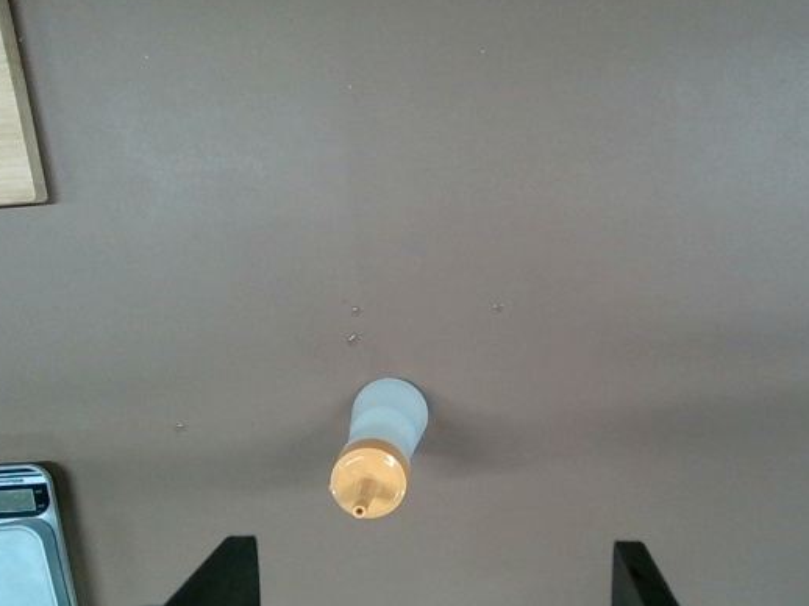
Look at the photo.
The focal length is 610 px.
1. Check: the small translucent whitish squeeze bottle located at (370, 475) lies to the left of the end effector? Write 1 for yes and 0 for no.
1
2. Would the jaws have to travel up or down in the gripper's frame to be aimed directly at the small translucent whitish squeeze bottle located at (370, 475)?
down
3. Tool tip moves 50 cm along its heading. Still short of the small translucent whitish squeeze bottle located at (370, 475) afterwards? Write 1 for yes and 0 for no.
0
